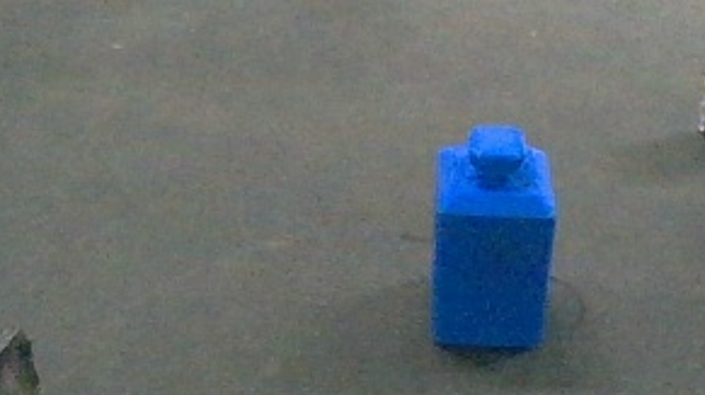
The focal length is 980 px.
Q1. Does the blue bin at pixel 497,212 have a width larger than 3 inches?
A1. No.

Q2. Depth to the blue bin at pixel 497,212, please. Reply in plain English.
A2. Around 15 inches.

